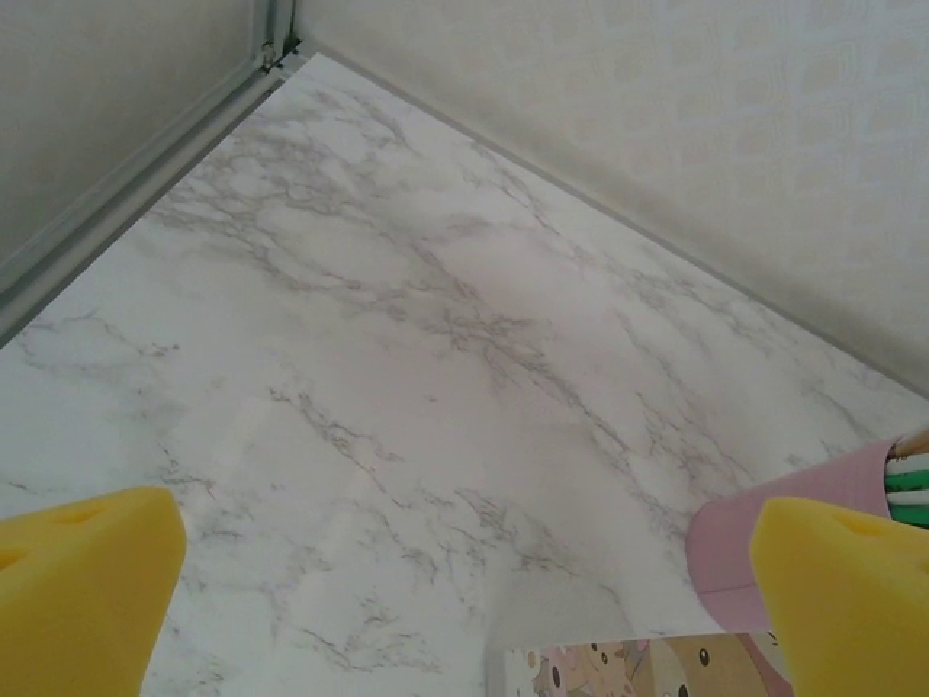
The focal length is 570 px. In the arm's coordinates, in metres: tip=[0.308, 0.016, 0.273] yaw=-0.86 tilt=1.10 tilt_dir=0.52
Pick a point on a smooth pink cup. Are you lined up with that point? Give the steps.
Smooth pink cup: pixel (849, 479)
Where the gripper would land if lowered vertically: (297, 637)
Error right in the picture ≈ 0.275 m
Error up in the picture ≈ 0.082 m
Picture right, in the arm's axes = (cos(yaw), sin(yaw)) = (cos(-0.86), sin(-0.86)) = (0.652, -0.758)
Picture up, in the arm's axes = (-sin(yaw), cos(yaw)) = (0.758, 0.652)
Move = error right × picture right + error up × picture up = 0.275 × (0.652, -0.758) + 0.082 × (0.758, 0.652) = (0.241, -0.155) m
Target = tip + move = (0.308, 0.016) + (0.241, -0.155) = (0.549, -0.139) m
Length of the move = √(0.241² + (-0.155)²) = 0.287 m
Lined up (within 0.02 m)? 0.287 ≥ 0.02, so no
